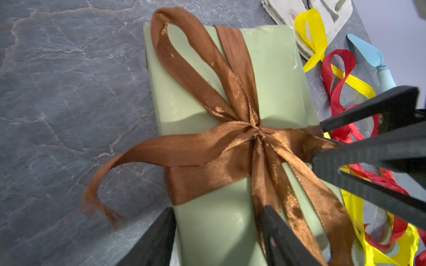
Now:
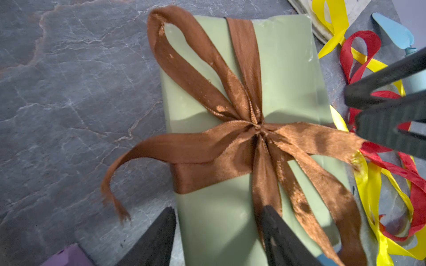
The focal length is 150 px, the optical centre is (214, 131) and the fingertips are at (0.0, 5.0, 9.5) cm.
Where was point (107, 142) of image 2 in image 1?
[85, 159]
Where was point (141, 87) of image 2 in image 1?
[125, 99]
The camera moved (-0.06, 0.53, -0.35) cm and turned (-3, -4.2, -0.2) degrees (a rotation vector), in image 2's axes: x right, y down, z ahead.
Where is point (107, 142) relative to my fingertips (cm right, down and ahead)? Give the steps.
In image 1: (85, 159)
Lens distortion: small
Without the rotation = (85, 159) rotated by (3, 4.2, 0.2) degrees = (104, 149)
Parallax in y = 149 − 142 = 7 px, too small to triangulate
Estimated depth ≈ 13.1 cm
Right of the camera = (x − centre x) × depth ÷ focal length = (107 − 214) × 13.1 ÷ 150 = -9.3 cm
Down from the camera = (y − centre y) × depth ÷ focal length = (142 − 131) × 13.1 ÷ 150 = 1.0 cm
Offset = (right, down, depth) − fingertips = (-9.3, 1.0, 13.1) − (0.0, 5.0, 9.5) = (-9.3, -4.0, 3.6) cm
Between the fingers? no
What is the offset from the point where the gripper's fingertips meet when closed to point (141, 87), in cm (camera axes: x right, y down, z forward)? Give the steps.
In image 1: (125, 99)
Lens distortion: small
Without the rotation = (125, 99) rotated by (3, 4.2, 0.2) degrees = (138, 92)
Parallax in y = 92 − 87 = 5 px, too small to triangulate
Estimated depth ≈ 14.6 cm
Right of the camera ≈ -7.2 cm
Down from the camera ≈ -4.0 cm
Offset = (right, down, depth) − fingertips = (-7.2, -4.0, 14.6) − (0.0, 5.0, 9.5) = (-7.2, -9.0, 5.1) cm
Between the fingers? no
